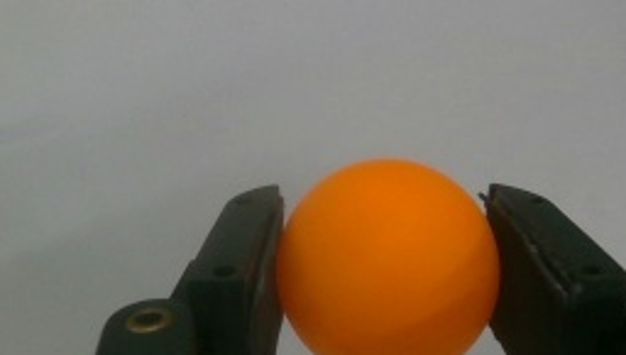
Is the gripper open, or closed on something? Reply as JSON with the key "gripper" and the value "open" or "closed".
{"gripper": "closed"}
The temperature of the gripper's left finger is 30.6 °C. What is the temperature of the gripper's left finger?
The left finger's temperature is 30.6 °C.
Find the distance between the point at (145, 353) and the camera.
6.3 cm
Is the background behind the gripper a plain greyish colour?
Yes, it's plain grey.
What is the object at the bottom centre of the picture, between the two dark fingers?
It is an orange ball.
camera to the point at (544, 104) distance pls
26.5 cm
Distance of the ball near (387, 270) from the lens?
7.3 cm
